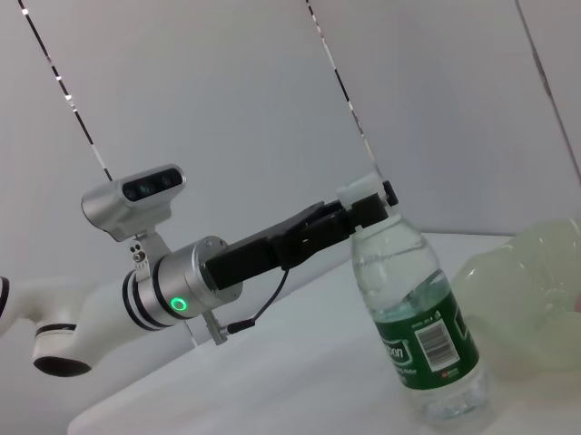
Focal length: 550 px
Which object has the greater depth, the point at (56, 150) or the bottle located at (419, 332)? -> point at (56, 150)
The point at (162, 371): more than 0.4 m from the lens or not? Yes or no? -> yes
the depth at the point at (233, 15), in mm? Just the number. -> 850
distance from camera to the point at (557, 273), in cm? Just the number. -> 50.3
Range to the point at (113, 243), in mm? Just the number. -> 811
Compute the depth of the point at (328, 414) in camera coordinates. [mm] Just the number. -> 471
